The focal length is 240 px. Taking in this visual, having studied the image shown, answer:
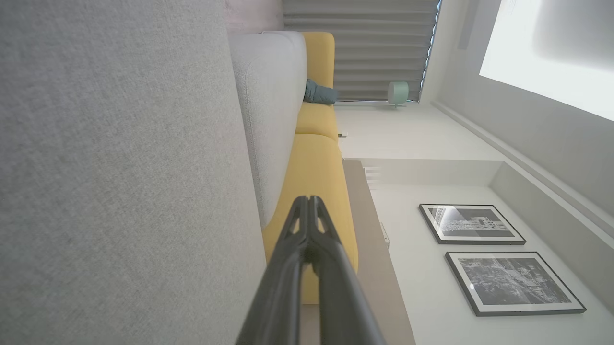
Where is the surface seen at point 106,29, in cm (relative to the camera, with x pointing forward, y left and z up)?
(13.6, 12.2, 9.4)

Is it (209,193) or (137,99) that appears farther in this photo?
(209,193)

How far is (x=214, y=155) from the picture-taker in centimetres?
28.0

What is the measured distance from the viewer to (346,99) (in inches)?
148.02

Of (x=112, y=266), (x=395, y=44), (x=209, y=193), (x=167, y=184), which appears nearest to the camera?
(x=112, y=266)

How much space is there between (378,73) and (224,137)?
378.6 cm

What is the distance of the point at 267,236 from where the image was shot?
84.2 centimetres

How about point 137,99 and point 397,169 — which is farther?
point 397,169

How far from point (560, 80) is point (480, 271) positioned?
5.806ft

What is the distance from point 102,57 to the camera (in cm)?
13.4

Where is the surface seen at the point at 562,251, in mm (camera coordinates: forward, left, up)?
(1476, -1714, -463)

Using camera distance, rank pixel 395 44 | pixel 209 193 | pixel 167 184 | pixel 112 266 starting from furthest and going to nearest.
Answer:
1. pixel 395 44
2. pixel 209 193
3. pixel 167 184
4. pixel 112 266

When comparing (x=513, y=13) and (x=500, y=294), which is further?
(x=513, y=13)

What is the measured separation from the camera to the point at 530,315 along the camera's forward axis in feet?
3.741

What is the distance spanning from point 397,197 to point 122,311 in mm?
2093

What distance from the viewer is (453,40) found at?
3.206 metres

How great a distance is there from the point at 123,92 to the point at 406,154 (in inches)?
89.43

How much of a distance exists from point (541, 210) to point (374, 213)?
1.325 metres

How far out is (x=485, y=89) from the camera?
2.585 m

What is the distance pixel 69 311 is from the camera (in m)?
0.121

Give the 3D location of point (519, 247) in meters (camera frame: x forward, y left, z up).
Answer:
(1.524, -1.438, -0.437)

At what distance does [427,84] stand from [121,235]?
13.843 ft

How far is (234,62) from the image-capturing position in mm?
553
